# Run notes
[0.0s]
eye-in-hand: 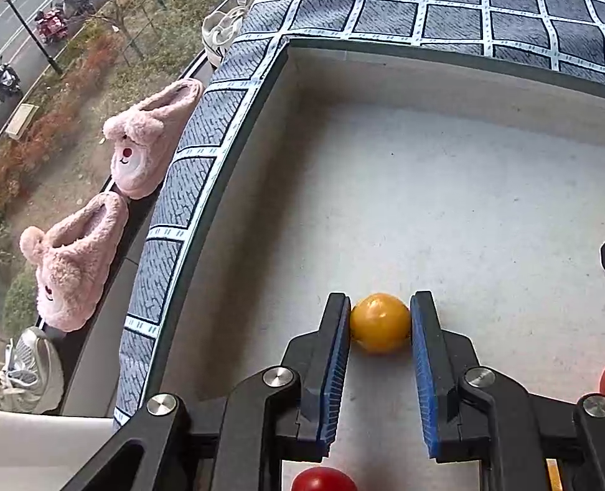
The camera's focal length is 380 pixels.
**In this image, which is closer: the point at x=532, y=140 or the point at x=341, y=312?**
The point at x=341, y=312

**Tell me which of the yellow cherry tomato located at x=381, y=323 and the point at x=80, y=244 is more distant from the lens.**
The point at x=80, y=244

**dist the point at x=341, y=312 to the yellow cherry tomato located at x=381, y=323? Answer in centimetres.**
Roughly 1.3 cm

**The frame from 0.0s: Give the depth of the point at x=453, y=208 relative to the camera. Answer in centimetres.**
Roughly 13.9 cm

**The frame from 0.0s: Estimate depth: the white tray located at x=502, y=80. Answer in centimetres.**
Roughly 12.9 cm

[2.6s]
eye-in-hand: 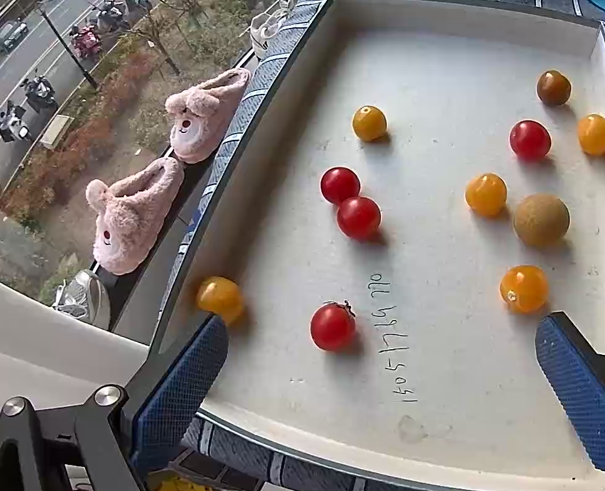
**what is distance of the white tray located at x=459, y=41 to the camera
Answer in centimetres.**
Roughly 23.9 cm

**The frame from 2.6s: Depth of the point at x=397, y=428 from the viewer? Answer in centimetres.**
Roughly 15.3 cm

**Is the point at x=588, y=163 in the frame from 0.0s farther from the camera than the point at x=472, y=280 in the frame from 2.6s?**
Nope

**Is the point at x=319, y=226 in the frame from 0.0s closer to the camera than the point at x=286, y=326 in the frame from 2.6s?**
Yep

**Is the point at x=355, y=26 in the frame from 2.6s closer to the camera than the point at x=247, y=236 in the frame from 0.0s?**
Nope

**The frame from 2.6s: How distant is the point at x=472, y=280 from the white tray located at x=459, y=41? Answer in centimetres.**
Roughly 18.7 cm

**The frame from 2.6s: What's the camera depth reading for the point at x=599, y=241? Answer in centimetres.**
Roughly 15.5 cm

